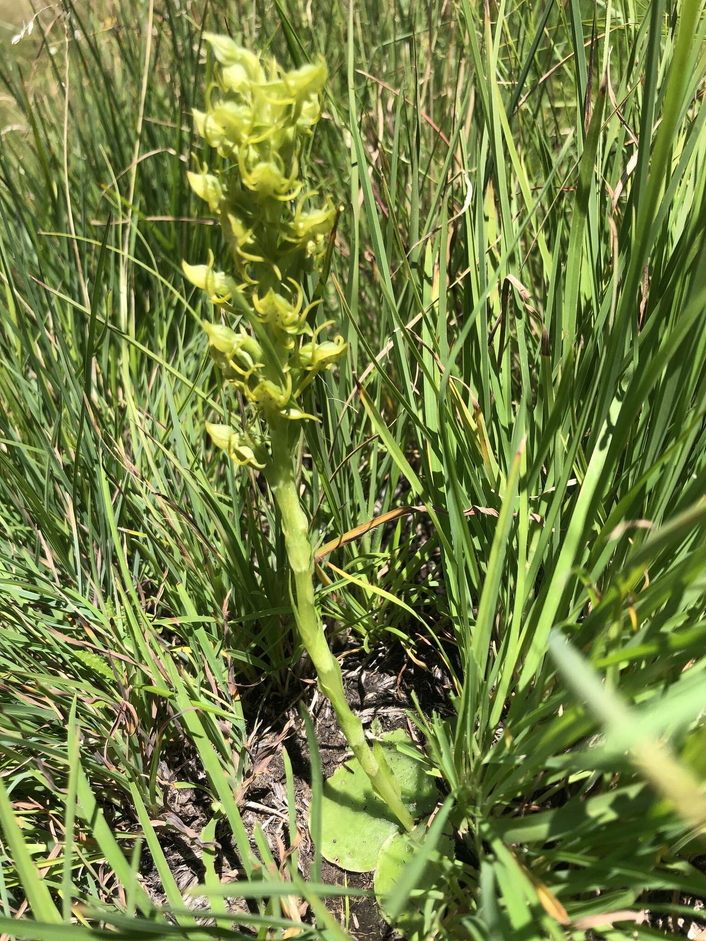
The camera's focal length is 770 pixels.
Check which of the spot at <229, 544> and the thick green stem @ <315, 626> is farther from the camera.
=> the spot at <229, 544>
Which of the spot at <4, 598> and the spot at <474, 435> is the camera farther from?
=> the spot at <4, 598>
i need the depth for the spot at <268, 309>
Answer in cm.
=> 16.0 centimeters
